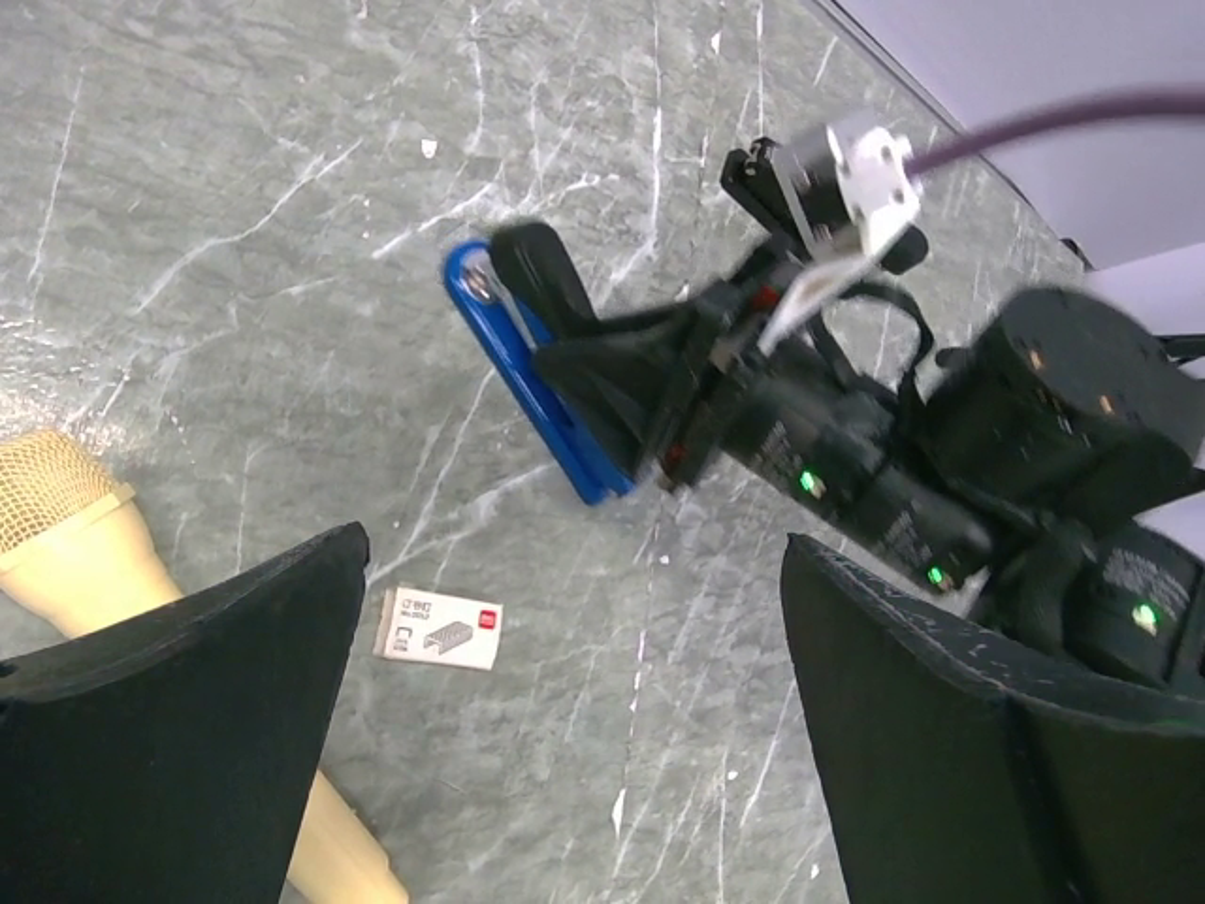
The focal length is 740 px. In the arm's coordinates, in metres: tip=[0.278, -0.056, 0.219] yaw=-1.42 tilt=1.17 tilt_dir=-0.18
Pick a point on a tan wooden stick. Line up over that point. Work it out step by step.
Tan wooden stick: at (57, 537)
Spot straight below the gripper: (293, 561)
Gap right in the image ≈ -0.084 m
Gap up in the image ≈ 0.004 m
Image right, in the arm's axes = (cos(yaw), sin(yaw)) = (cos(-1.42), sin(-1.42)) = (0.150, -0.989)
Image up, in the arm's axes = (-sin(yaw), cos(yaw)) = (0.989, 0.150)
Move = gap right × image right + gap up × image up = -0.084 × (0.150, -0.989) + 0.004 × (0.989, 0.150) = (-0.009, 0.084) m
Target = tip + move = (0.278, -0.056) + (-0.009, 0.084) = (0.269, 0.028) m
Length of the move = √((-0.009)² + 0.084²) = 0.084 m
Lined up already (within 0.02 m)? 0.084 ≥ 0.02, so no
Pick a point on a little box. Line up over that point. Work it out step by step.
Little box: at (439, 629)
Spot straight below the gripper: (293, 561)
Gap right in the image ≈ 0.061 m
Gap up in the image ≈ -0.030 m
Image right, in the arm's axes = (cos(yaw), sin(yaw)) = (cos(-1.42), sin(-1.42)) = (0.150, -0.989)
Image up, in the arm's axes = (-sin(yaw), cos(yaw)) = (0.989, 0.150)
Move = gap right × image right + gap up × image up = 0.061 × (0.150, -0.989) + (-0.030) × (0.989, 0.150) = (-0.021, -0.065) m
Target = tip + move = (0.278, -0.056) + (-0.021, -0.065) = (0.257, -0.121) m
Length of the move = √((-0.021)² + (-0.065)²) = 0.068 m
Lined up already (within 0.02 m)? 0.068 ≥ 0.02, so no
